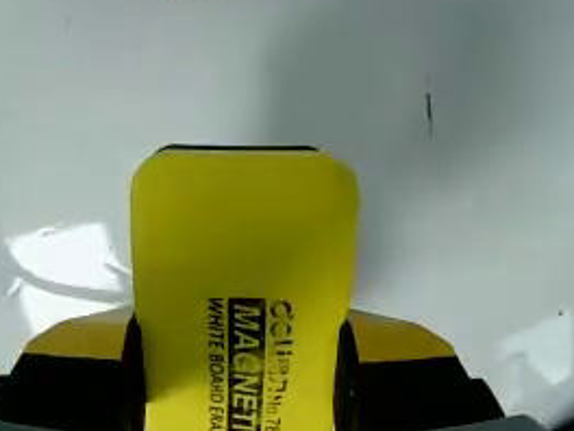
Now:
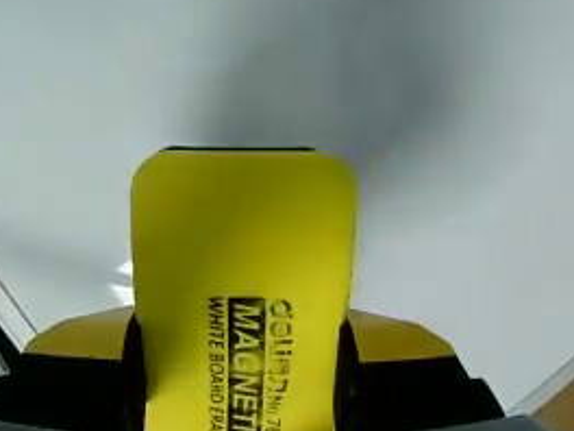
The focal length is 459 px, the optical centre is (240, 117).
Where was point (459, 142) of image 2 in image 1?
out of view
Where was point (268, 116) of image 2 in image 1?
out of view
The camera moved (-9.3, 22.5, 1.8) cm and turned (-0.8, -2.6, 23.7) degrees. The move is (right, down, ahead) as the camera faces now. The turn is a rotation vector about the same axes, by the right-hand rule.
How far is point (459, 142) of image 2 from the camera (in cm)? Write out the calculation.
In image 1: out of view, so can't triangulate
Depth ~ 17.9 cm
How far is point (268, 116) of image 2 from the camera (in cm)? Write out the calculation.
In image 1: out of view, so can't triangulate
Depth ~ 18.2 cm
